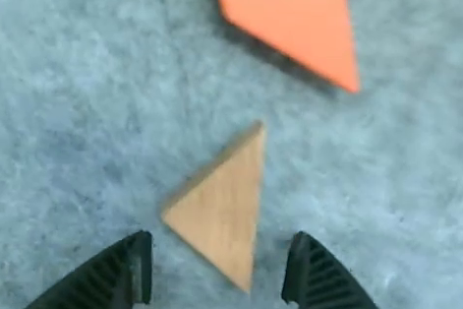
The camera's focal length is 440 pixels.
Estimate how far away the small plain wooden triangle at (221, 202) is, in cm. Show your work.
Real size: about 2.3 cm
Opposite edges: (169, 197), (258, 207)
Size in the image = sqrt((258 - 169)^2 + (207 - 197)^2) = 90 px
Distance from the camera = focal length * real size / size in the image = 440 * 2.3 / 90 = 11.2 cm
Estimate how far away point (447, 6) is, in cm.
10.2
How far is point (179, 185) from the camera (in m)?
0.118
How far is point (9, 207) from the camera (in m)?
0.121
